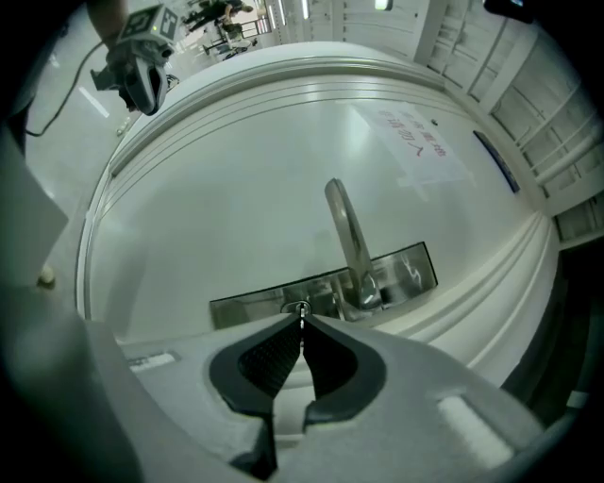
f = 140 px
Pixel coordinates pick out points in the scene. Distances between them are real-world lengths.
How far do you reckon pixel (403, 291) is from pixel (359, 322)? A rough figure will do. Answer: My estimate is 72 millimetres.
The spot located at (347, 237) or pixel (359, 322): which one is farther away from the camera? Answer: Pixel (359, 322) is further.
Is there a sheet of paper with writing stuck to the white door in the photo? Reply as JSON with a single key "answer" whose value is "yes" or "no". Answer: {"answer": "yes"}
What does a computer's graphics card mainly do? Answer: It processes and produces the images shown on the screen.
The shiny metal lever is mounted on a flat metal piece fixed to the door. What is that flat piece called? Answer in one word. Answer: Plate
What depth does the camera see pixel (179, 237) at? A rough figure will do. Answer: I'd say 216 millimetres.
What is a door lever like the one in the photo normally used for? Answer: It is normally used to unlatch a door so it can be opened or closed.
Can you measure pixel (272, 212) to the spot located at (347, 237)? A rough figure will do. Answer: Approximately 126 millimetres.
